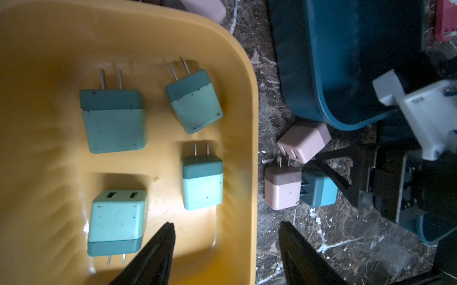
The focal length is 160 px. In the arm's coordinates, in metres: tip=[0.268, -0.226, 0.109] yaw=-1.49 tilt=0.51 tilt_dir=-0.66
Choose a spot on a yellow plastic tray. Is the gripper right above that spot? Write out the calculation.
Yellow plastic tray: pixel (62, 39)
Spot straight below the gripper: (202, 187)
Offset right in the image ≈ -0.093 m
Offset up in the image ≈ 0.113 m
Image right, in the arm's axes = (cos(yaw), sin(yaw)) = (cos(-1.49), sin(-1.49)) = (0.081, -0.997)
Image up, in the arm's axes = (-sin(yaw), cos(yaw)) = (0.997, 0.081)
Move = offset right * image right + offset up * image up = -0.093 * (0.081, -0.997) + 0.113 * (0.997, 0.081) = (0.105, 0.102) m
Target = tip + move = (0.268, -0.226) + (0.105, 0.102) = (0.373, -0.124) m
Length of the move = sqrt(0.105^2 + 0.102^2) = 0.146 m
Lined up (within 0.02 m)? 0.146 >= 0.02, so no
